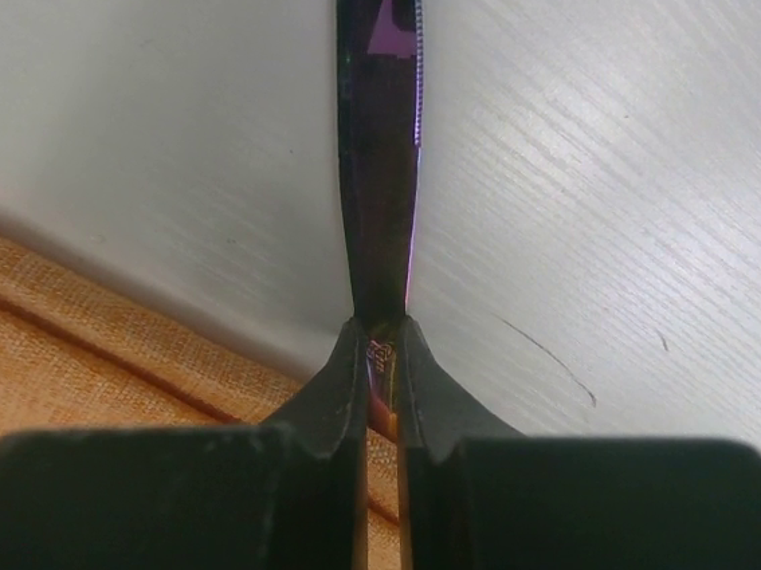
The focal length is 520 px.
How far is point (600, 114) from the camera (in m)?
0.130
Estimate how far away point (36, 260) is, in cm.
13.9
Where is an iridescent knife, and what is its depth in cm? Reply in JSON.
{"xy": [379, 16], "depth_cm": 11.4}
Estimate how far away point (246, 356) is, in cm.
16.5
